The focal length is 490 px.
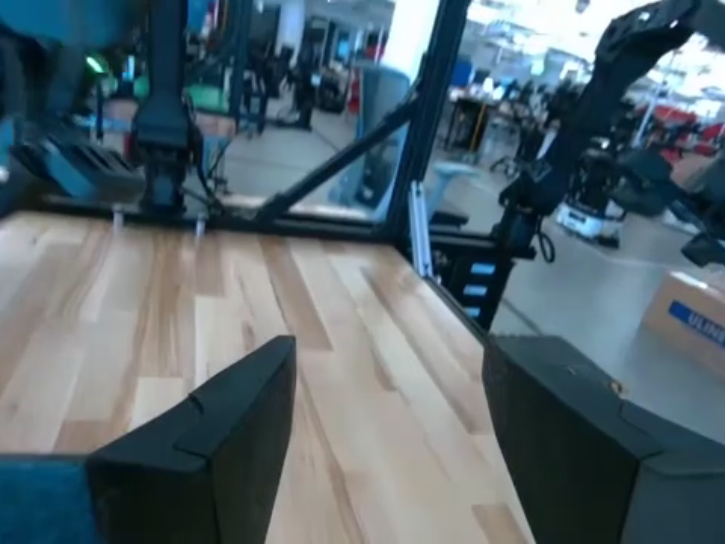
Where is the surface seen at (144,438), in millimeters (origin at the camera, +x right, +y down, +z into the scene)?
(-28, 21, 61)

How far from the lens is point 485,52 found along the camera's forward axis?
4.31 meters

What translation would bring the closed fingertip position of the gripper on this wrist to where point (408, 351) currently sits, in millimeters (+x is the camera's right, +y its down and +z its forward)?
(41, 65, 415)

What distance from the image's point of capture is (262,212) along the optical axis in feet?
2.46

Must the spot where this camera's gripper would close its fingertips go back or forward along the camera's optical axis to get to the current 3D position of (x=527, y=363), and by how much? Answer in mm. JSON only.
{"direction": "back", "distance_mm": 18}

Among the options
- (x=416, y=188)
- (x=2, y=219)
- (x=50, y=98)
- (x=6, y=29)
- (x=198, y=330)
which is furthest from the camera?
(x=416, y=188)

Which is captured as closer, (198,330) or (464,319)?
(198,330)

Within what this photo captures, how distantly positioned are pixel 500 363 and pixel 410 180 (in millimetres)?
716

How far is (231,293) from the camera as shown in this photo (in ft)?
1.82

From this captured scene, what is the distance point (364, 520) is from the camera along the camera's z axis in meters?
0.32

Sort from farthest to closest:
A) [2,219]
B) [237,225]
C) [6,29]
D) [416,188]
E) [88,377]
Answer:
[416,188]
[237,225]
[88,377]
[2,219]
[6,29]

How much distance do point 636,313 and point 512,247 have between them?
2848 mm

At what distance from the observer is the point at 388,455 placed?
1.226 ft

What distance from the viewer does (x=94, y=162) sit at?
29.4 centimetres

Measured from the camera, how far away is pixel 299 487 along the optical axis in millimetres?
328

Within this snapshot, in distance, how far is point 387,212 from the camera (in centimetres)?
83.7

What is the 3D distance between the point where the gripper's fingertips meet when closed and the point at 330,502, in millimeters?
252

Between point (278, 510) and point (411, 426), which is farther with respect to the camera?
point (411, 426)

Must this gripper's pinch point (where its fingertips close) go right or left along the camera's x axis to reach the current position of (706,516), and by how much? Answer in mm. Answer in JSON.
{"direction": "right", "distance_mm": 29}

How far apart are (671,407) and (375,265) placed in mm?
2166

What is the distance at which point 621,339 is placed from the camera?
9.402 ft

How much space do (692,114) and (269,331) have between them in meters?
4.47

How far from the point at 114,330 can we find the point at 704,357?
127.64 inches

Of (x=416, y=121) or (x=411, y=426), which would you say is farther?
(x=416, y=121)

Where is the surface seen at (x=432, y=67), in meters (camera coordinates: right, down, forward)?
(0.102, -0.299, 0.716)

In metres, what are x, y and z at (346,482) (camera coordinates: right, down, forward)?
(-0.011, 0.148, 0.341)

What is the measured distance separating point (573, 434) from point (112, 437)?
338 mm
